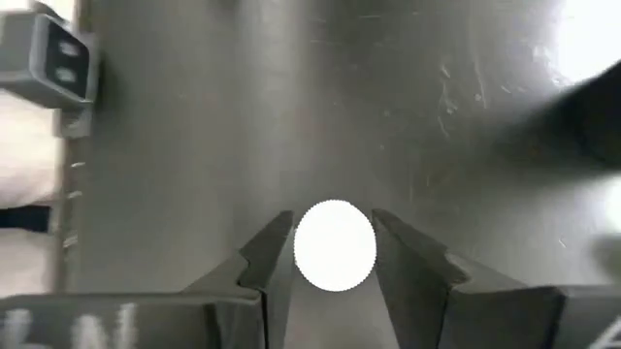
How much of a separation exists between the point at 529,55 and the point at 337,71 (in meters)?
0.153

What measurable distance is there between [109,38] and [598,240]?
0.378 meters

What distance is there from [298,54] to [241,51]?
0.140 ft

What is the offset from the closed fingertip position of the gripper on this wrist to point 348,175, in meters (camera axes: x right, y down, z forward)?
(0.018, -0.018, 0.109)

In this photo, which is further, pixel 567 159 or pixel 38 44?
pixel 567 159

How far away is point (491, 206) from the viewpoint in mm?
216

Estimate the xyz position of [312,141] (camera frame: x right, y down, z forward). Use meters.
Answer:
(0.004, -0.024, 0.223)

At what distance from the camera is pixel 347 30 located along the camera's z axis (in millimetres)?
242

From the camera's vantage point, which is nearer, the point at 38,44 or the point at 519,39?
the point at 38,44

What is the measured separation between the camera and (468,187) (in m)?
0.219

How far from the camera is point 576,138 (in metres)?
0.231

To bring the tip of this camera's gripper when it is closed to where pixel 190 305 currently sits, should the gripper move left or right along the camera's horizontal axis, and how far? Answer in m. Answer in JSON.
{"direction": "left", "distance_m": 0.023}

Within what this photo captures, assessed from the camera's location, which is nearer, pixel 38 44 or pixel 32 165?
pixel 38 44

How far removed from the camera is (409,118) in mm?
229

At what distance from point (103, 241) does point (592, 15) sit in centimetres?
40.7

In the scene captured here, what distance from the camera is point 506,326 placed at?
1.71 inches

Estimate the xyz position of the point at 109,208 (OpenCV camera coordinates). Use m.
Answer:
(-0.133, 0.023, 0.210)

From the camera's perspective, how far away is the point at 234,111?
22.5cm

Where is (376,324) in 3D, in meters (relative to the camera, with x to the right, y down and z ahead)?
(0.043, 0.093, 0.195)

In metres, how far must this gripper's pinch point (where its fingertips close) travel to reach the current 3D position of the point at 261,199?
0.112

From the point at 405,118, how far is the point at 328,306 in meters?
0.140

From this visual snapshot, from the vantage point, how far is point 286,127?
8.84 inches

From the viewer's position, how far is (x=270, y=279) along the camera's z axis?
0.211 ft

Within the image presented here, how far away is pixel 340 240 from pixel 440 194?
0.143 metres

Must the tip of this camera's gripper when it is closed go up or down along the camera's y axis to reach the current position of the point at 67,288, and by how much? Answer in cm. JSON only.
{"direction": "down", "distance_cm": 5.4}
